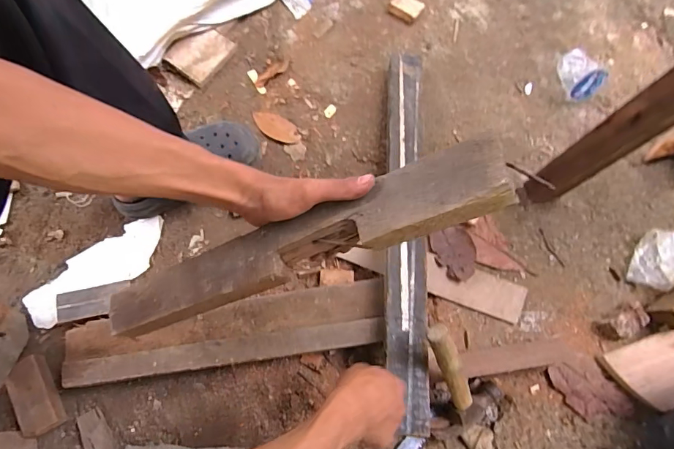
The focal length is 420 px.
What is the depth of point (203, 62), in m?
0.832
